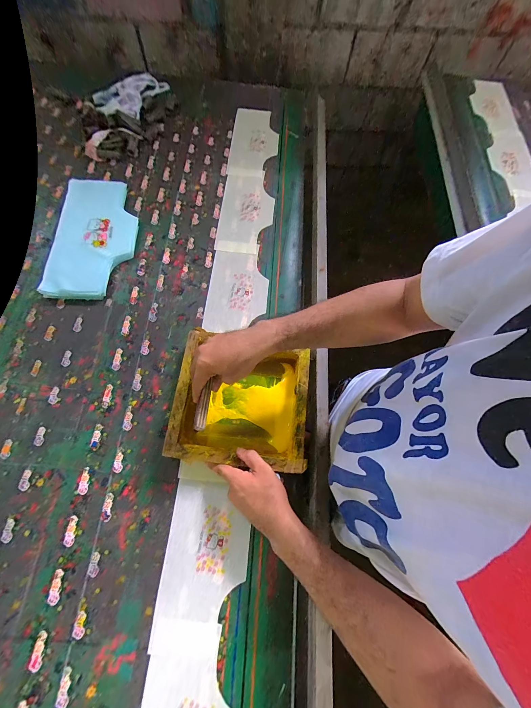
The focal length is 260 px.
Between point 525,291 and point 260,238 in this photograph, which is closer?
point 525,291

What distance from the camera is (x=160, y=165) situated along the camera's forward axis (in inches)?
30.46

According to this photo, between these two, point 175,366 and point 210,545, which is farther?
point 175,366

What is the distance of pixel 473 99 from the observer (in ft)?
3.083

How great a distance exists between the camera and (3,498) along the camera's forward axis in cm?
46.7

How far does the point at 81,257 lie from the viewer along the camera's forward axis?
614 millimetres

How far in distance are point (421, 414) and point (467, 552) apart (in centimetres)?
11.9

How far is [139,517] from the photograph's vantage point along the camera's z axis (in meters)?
0.461

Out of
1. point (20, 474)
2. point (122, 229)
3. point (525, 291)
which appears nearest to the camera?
point (525, 291)

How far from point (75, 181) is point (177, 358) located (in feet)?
1.998

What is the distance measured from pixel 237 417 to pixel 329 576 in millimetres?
284

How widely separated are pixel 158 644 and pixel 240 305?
615 millimetres

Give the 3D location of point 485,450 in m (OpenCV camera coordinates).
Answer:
(0.167, 0.073, 0.199)

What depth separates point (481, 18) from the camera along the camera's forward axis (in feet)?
4.361

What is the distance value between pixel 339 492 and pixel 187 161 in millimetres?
932

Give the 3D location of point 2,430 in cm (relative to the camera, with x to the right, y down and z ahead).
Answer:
(-50.7, 14.7, 50.4)

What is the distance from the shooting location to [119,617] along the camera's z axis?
41.8 cm

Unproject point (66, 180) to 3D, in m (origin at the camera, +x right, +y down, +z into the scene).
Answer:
(-0.557, -0.487, 0.734)

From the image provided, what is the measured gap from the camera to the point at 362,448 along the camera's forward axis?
352 millimetres

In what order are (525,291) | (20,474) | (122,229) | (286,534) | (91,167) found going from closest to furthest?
(525,291), (286,534), (20,474), (122,229), (91,167)

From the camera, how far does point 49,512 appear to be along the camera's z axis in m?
0.460

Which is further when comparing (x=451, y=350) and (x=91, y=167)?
(x=91, y=167)

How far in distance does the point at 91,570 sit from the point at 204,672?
0.237m
